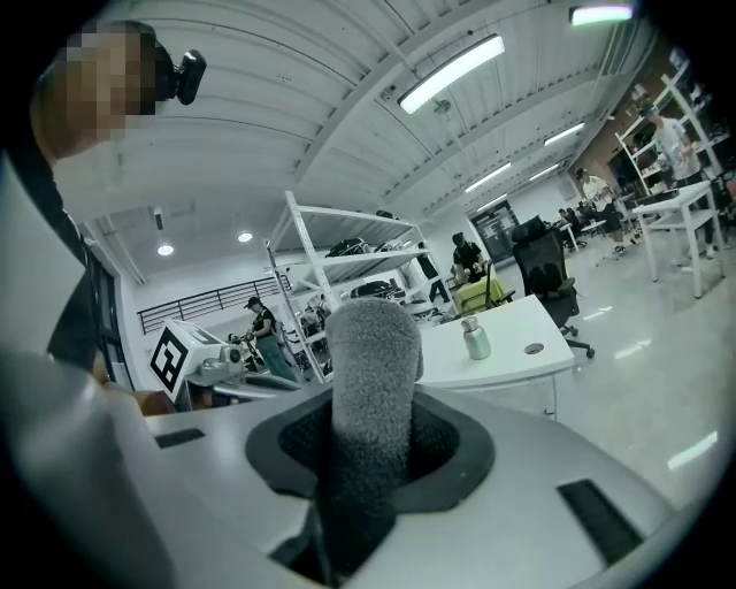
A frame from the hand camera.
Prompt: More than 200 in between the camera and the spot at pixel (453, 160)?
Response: no

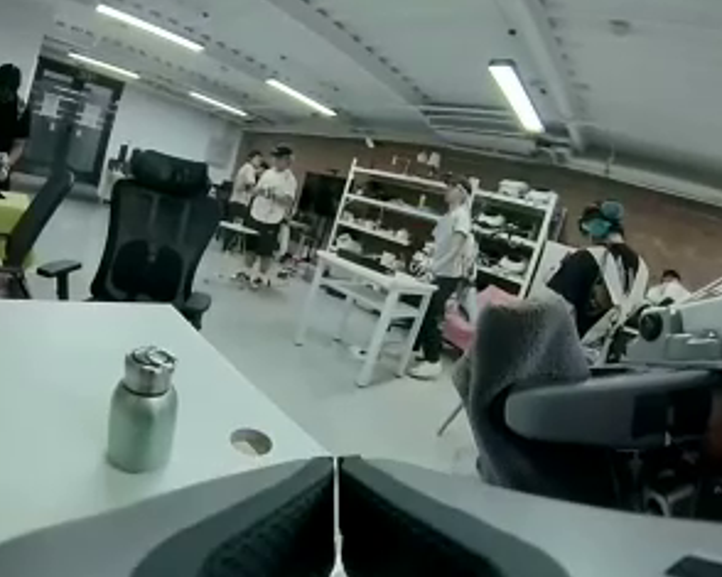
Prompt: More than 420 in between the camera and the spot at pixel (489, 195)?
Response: no

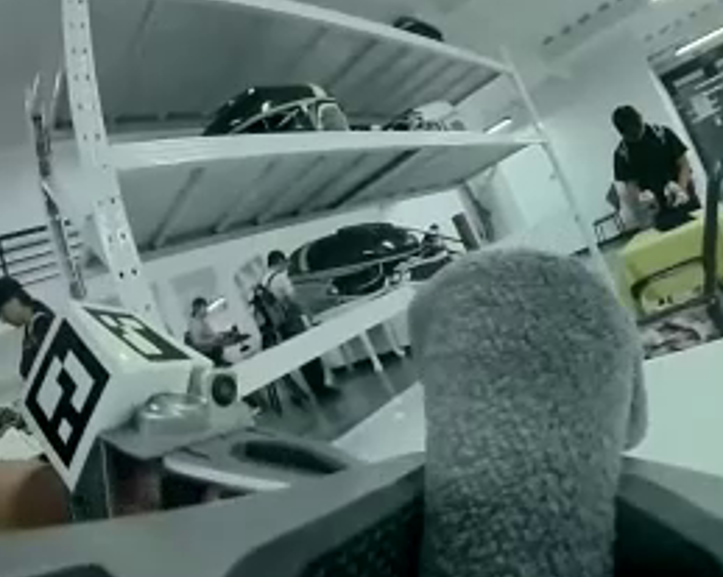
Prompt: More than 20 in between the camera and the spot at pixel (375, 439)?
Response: yes

